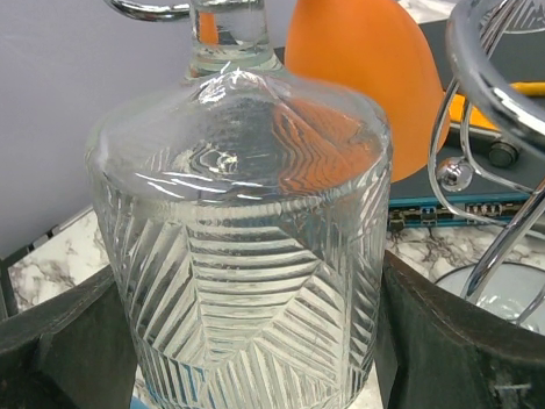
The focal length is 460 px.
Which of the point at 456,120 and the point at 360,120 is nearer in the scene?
the point at 360,120

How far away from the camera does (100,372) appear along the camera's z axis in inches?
4.15

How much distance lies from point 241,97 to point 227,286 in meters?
0.036

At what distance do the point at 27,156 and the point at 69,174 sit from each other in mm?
59

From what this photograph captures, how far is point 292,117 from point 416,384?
65 millimetres

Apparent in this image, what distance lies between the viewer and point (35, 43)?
51.9 cm

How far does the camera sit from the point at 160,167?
80 mm

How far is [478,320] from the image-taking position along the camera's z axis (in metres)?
0.087

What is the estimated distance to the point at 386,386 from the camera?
0.130m

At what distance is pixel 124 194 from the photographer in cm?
8.0

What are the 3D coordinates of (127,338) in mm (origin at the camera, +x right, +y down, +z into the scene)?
(-39, 36, 123)

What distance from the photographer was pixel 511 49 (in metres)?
0.486

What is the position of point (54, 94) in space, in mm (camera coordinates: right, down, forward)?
(-267, -134, 558)

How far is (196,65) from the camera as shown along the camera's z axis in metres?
0.090

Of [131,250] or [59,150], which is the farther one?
[59,150]

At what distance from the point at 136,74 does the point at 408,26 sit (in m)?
0.461

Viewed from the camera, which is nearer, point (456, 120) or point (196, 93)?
point (196, 93)
